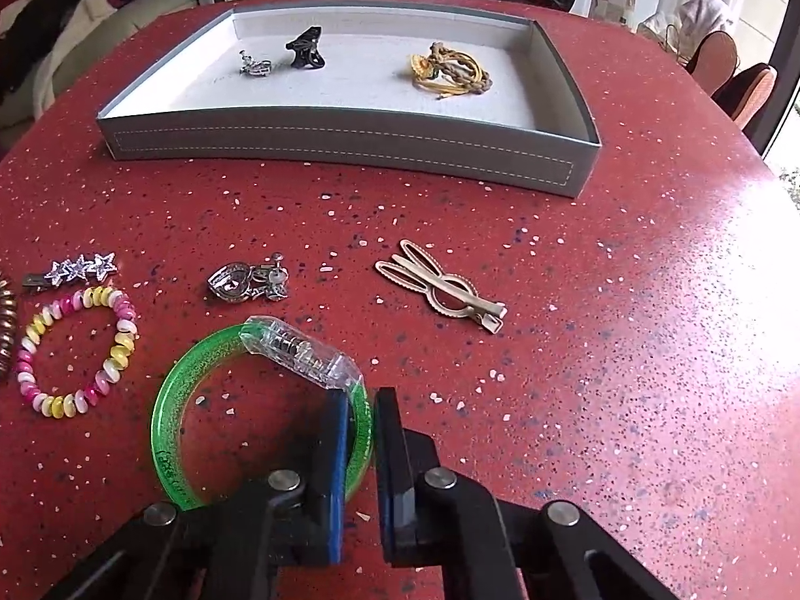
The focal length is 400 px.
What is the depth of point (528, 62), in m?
0.278
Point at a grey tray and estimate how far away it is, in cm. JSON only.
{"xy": [529, 132], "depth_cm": 16.1}
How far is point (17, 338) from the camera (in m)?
0.155
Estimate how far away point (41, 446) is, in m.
0.125
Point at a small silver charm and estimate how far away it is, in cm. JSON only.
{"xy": [235, 282], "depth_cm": 15.9}
